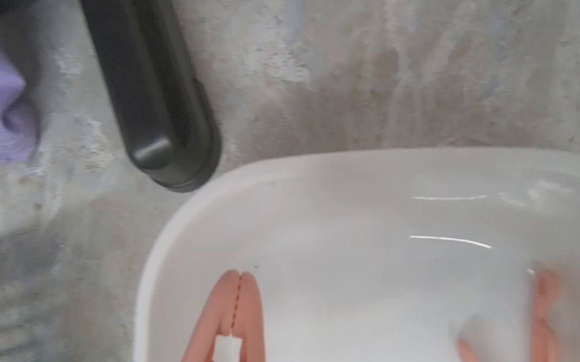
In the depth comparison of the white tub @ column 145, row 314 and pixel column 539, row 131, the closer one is the white tub @ column 145, row 314.
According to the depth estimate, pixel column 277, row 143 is 192 mm from the camera.
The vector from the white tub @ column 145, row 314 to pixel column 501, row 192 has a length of 122 mm.
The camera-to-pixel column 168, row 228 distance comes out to 125 mm.
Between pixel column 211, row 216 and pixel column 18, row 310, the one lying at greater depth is pixel column 18, row 310.
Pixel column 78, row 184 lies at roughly 207 mm from the camera.
